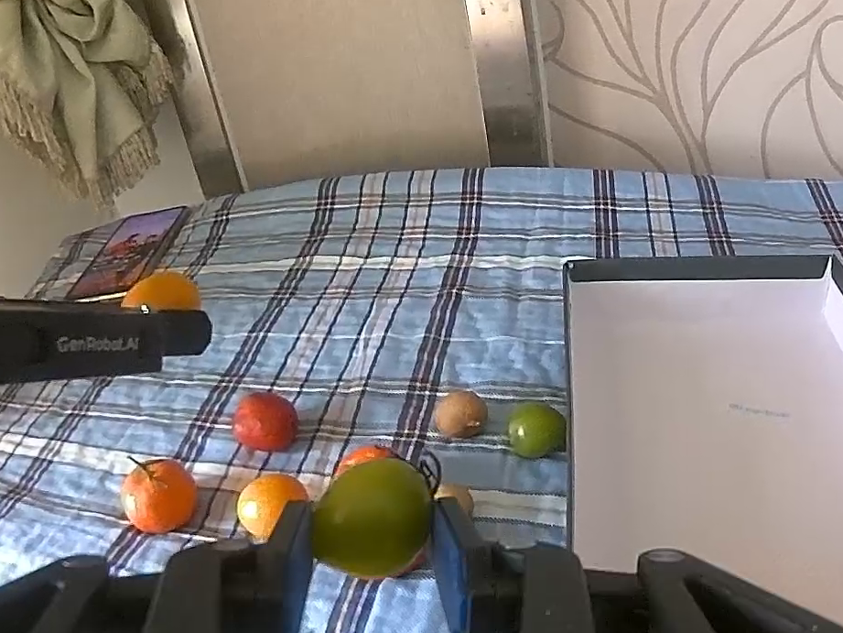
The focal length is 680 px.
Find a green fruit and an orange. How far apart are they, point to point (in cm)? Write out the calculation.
Green fruit: pixel (373, 516), depth ≈ 13.2 cm
Orange: pixel (252, 512), depth ≈ 30.7 cm
Offset in the image plane ≈ 7.0 cm
Depth offset = 30.7 − 13.2 = 17.5 cm
Total distance = √(offset in the image plane² + depth offset²) = √(7.0² + 17.5²) = 18.8 cm
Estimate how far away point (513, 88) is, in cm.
58.7
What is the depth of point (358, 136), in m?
0.677
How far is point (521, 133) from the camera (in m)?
0.612
